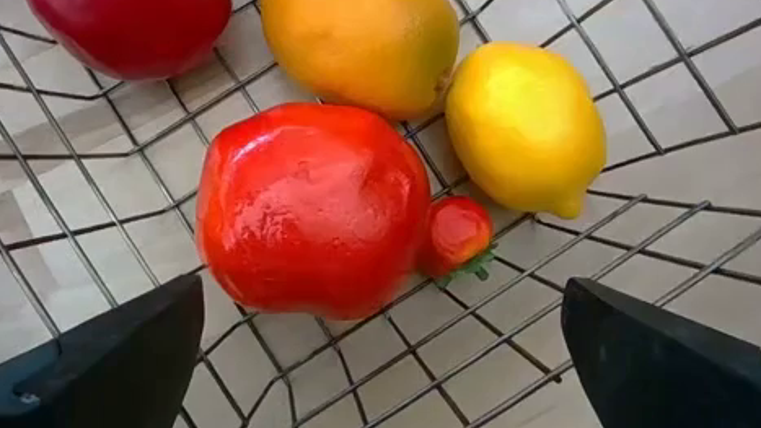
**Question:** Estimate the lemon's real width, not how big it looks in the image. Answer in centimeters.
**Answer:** 5.5

